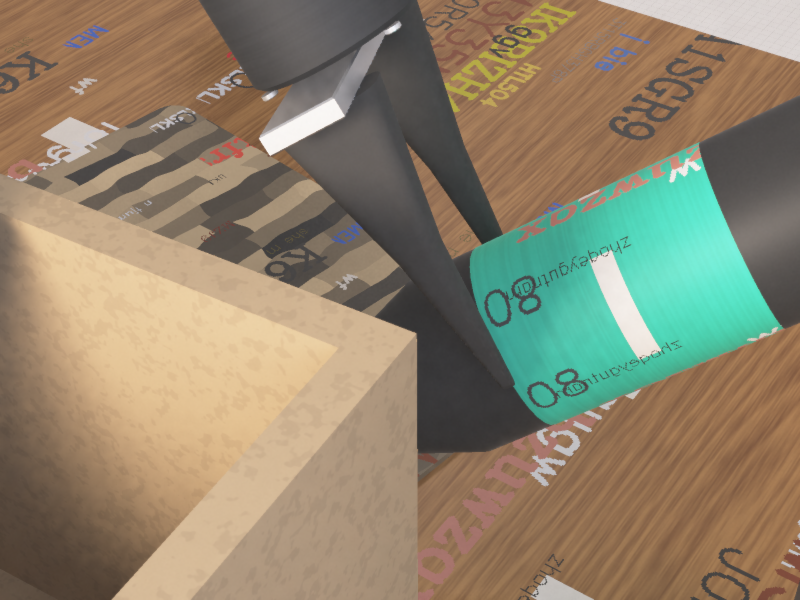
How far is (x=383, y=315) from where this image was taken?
0.42 meters

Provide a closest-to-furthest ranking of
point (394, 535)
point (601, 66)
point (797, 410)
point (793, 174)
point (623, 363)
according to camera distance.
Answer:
point (394, 535) < point (793, 174) < point (623, 363) < point (797, 410) < point (601, 66)

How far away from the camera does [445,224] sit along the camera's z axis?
1.982 feet

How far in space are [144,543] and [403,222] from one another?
0.12 m

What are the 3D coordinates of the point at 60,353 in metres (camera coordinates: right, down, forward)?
(-0.088, 0.014, 0.352)

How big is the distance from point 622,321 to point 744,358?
0.564 feet

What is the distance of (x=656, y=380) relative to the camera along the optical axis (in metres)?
0.40

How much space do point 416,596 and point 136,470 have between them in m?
0.08

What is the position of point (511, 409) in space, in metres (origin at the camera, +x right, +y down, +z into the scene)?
(0.033, 0.032, 0.402)

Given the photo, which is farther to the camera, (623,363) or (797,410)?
(797,410)

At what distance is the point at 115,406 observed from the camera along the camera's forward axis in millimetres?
354

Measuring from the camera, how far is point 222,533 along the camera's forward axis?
253 millimetres

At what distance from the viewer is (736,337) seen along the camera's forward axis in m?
0.39

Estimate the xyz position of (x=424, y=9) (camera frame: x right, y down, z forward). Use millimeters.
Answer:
(14, -161, 751)

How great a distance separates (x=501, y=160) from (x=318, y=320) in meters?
0.36

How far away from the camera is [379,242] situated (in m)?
0.37

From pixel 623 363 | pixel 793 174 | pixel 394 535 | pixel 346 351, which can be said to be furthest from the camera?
pixel 623 363

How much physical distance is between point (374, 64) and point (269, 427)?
7.00 inches

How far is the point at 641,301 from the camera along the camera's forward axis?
1.245 ft

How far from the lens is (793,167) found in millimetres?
365

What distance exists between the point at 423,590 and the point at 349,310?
182 mm

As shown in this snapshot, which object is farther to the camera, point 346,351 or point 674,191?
point 674,191
